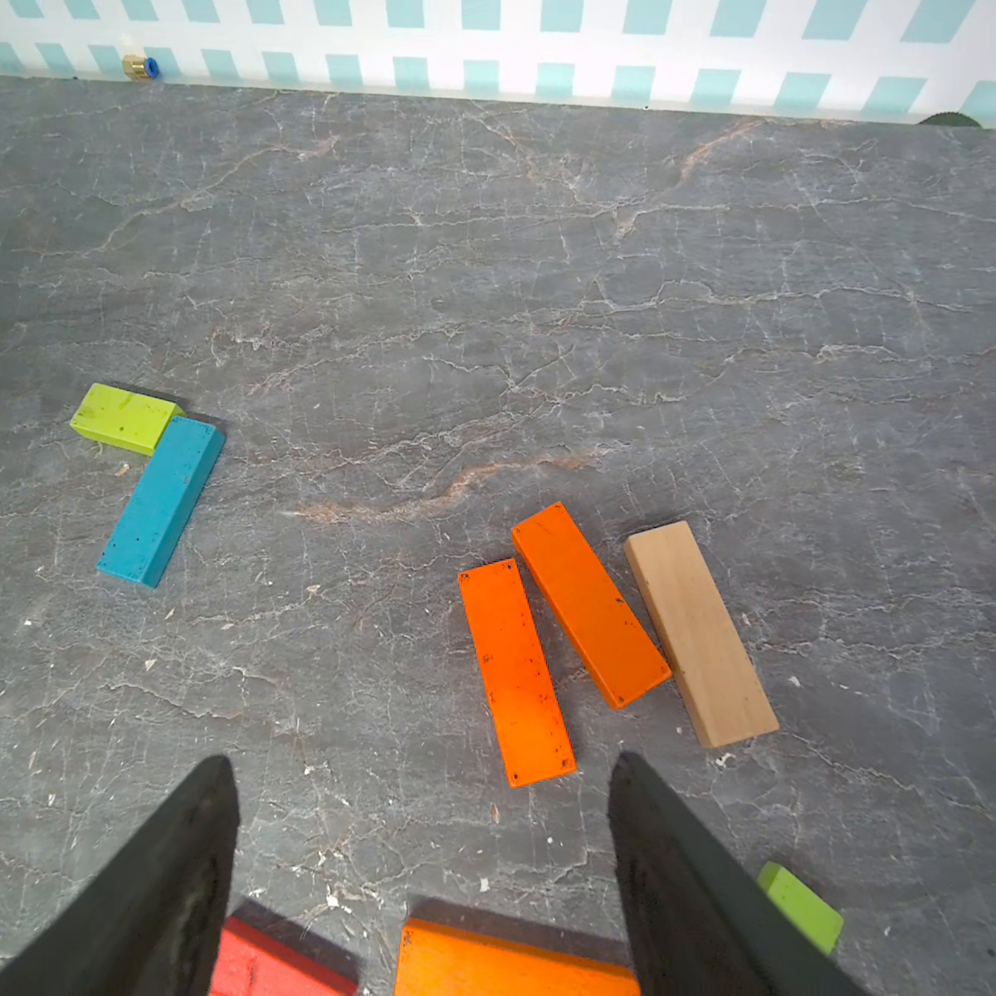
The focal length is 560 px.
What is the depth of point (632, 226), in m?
0.37
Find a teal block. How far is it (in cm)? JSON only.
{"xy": [179, 468], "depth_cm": 31.5}
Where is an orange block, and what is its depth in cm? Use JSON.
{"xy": [533, 738], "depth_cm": 24.1}
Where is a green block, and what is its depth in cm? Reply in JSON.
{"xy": [821, 918], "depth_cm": 20.7}
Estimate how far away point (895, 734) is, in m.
0.24
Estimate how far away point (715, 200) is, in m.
0.37
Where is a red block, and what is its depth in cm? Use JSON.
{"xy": [262, 966], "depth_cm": 21.7}
